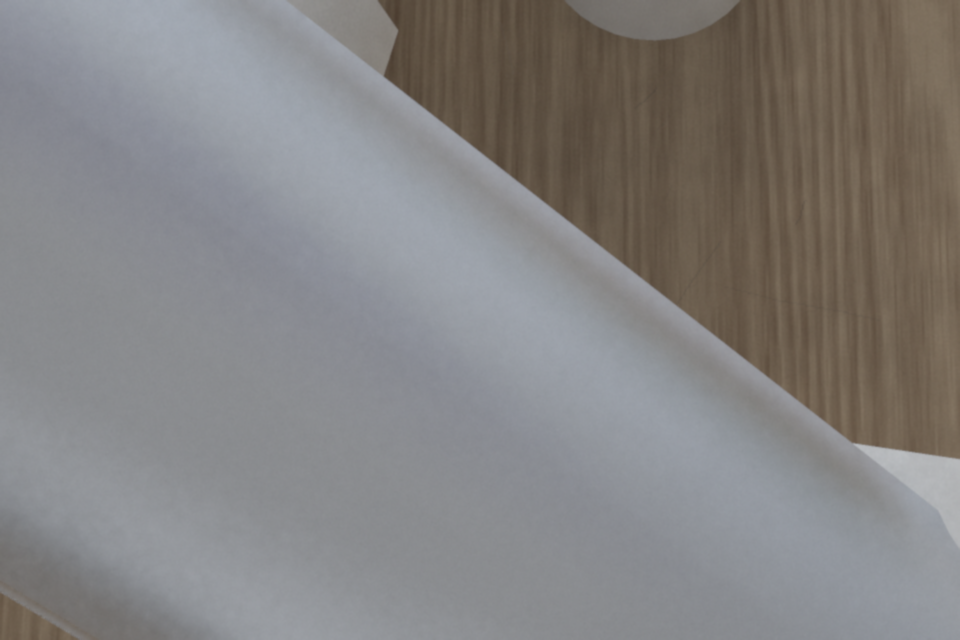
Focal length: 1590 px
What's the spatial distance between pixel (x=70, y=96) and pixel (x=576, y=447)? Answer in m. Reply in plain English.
In the real scene, pixel (x=70, y=96) and pixel (x=576, y=447) are separated by 0.057m, point to point.

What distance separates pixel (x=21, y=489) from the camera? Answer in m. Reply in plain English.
The distance from the camera to pixel (x=21, y=489) is 0.142m.

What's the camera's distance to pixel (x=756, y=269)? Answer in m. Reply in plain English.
The distance between the lens and pixel (x=756, y=269) is 0.516m.

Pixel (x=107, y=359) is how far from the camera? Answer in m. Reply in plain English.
The camera's distance to pixel (x=107, y=359) comes out to 0.137m.

